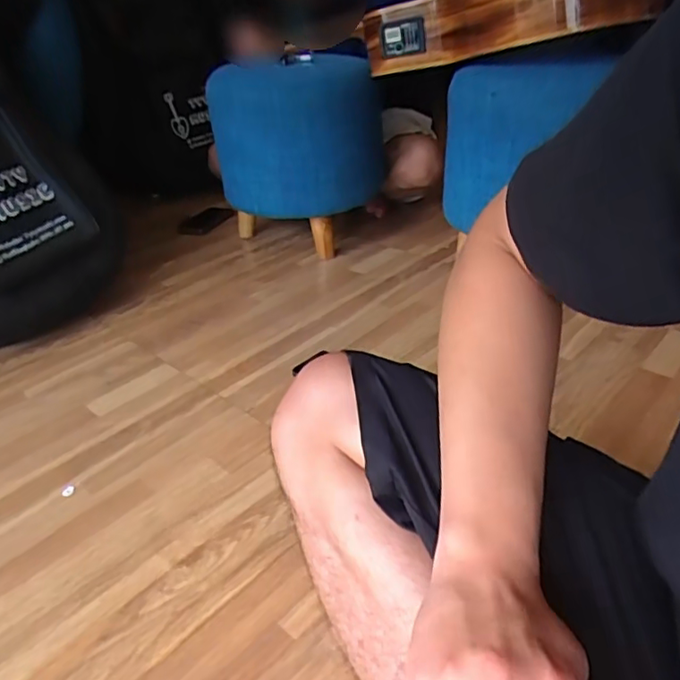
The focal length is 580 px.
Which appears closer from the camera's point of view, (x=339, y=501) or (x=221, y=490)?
(x=339, y=501)

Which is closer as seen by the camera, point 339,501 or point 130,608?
point 339,501

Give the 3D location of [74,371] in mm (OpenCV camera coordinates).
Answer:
(-435, 52, 954)

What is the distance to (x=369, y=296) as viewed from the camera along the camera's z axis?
1.127 m

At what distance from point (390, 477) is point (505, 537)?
0.323 ft

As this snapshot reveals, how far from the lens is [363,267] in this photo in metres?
1.236

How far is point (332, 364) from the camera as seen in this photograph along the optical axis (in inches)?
19.55

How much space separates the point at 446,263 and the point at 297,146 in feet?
1.293

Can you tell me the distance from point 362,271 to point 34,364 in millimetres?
640

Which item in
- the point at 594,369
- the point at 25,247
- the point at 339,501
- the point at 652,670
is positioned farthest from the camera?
the point at 25,247

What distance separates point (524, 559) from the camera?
33.0 cm

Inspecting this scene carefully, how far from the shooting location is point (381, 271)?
1224 mm

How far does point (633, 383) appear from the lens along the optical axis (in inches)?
33.41

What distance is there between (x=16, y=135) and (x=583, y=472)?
1061mm

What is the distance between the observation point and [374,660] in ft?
1.321

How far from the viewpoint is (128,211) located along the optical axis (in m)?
1.417

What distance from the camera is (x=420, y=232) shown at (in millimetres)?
1381

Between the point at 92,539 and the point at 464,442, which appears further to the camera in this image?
the point at 92,539

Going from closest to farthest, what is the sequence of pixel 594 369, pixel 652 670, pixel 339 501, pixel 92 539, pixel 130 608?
pixel 652 670 → pixel 339 501 → pixel 130 608 → pixel 92 539 → pixel 594 369

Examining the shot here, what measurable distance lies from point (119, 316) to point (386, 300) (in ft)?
1.646

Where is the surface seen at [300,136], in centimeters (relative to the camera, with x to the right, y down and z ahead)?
(-8.1, -41.5, 118.8)

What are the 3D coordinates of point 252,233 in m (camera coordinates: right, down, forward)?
(-0.205, -0.251, 1.368)

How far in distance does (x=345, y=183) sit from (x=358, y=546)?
3.501ft
